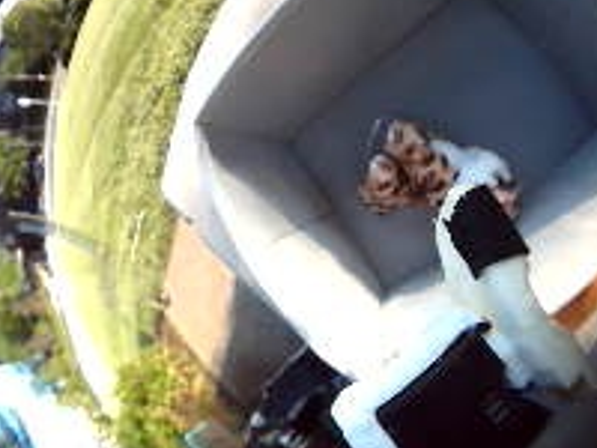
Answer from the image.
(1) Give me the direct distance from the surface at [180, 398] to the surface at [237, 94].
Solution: 216.5 centimeters
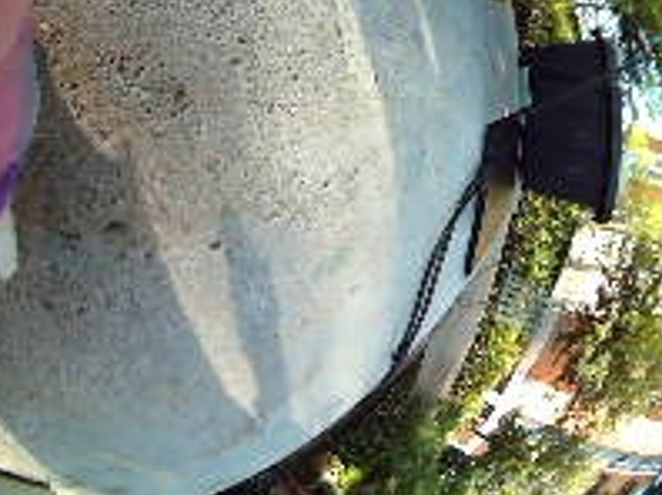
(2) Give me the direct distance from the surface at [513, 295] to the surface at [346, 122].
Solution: 510.6 centimeters
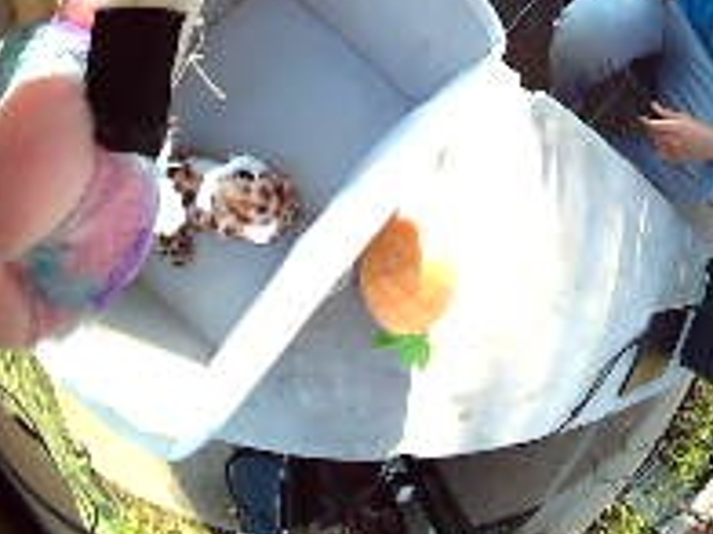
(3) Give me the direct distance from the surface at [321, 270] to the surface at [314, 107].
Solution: 18.1 centimeters
